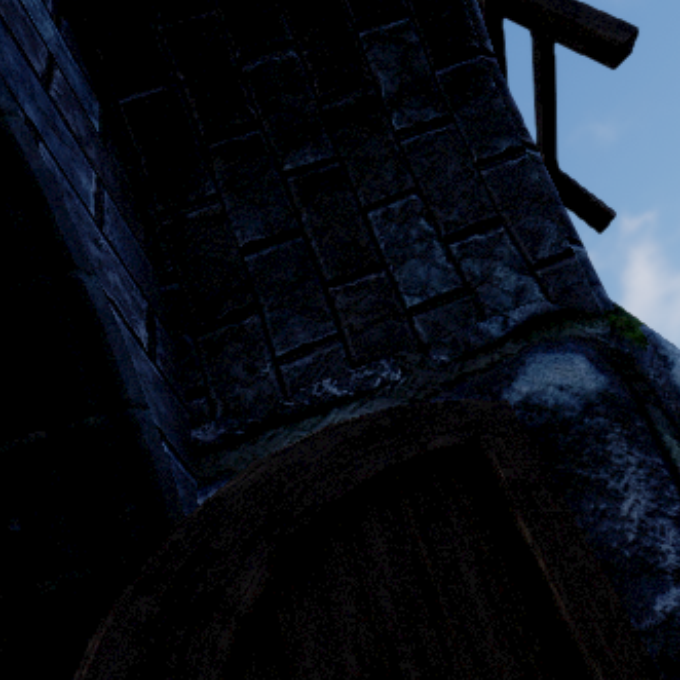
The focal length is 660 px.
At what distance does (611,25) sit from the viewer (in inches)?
119

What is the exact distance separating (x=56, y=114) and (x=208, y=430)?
75cm

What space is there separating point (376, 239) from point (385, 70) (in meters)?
0.50

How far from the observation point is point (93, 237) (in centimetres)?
140

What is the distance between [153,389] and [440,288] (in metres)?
0.71

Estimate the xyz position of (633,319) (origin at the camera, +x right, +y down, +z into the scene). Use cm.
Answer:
(72, -5, 152)

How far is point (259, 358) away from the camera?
1.66 m

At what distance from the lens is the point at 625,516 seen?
118 centimetres

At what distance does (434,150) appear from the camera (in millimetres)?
1788

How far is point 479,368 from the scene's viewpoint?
1.49 meters

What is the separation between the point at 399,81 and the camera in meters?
1.83

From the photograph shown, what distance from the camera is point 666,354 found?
1.41 metres

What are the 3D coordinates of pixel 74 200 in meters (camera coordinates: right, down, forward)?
(-0.51, -0.28, 1.37)

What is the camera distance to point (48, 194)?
86 cm

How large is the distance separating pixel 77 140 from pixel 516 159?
1.09 metres

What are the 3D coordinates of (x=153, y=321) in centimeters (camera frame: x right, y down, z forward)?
(-42, -5, 161)
